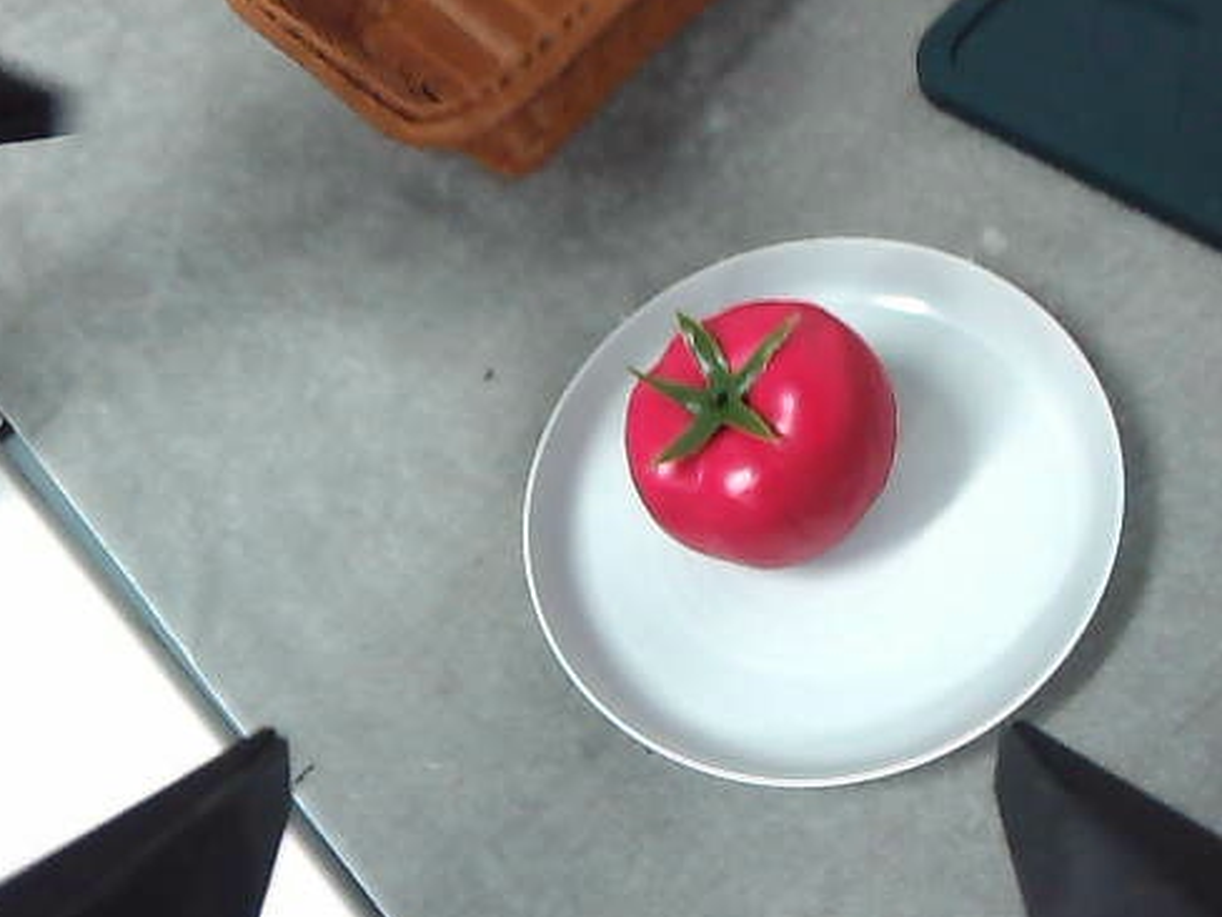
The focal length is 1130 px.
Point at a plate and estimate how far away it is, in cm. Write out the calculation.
Location: (925, 620)
Edge pixels: (524, 513), (1123, 513)
Apparent size = 1123 - 524 = 599 px
Actual size: about 18.5 cm
Distance from the camera = focal length * actual size / apparent size = 1130 * 18.5 / 599 = 34.9 cm
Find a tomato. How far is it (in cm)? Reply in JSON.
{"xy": [762, 429], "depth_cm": 30.8}
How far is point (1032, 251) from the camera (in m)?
0.380
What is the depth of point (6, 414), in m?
0.508
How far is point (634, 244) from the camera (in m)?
0.437
